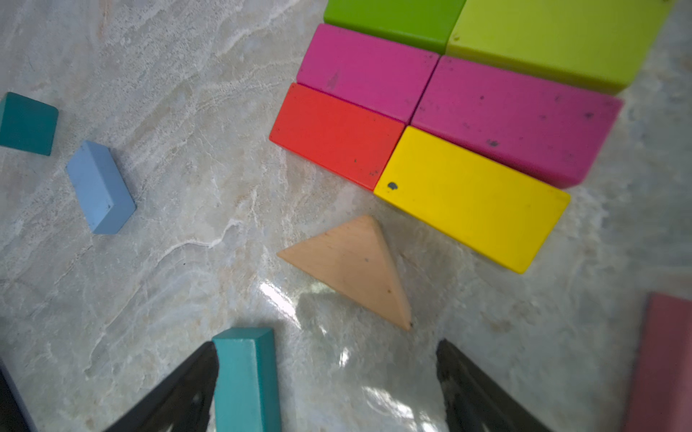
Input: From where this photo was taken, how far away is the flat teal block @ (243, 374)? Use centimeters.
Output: 11.9cm.
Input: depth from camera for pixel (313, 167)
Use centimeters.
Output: 13.1cm.
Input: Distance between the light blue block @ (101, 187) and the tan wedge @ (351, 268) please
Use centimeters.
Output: 18.3cm.
